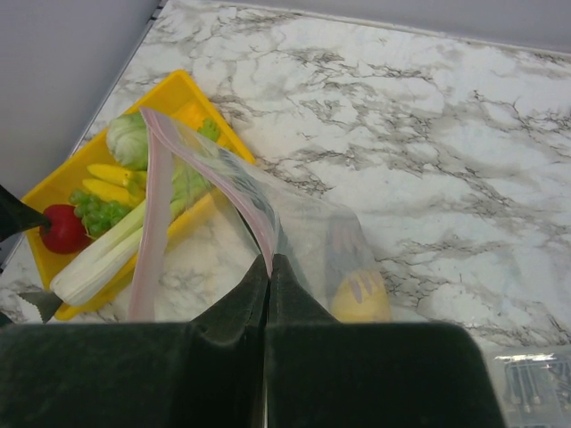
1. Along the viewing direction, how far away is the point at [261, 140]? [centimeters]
57.0 centimeters
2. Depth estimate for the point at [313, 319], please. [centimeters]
8.0 centimeters
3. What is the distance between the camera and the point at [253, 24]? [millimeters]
654 millimeters
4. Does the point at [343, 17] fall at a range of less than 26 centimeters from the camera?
no
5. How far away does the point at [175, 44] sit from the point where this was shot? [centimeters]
69.8 centimeters
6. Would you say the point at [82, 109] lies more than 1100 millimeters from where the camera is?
no
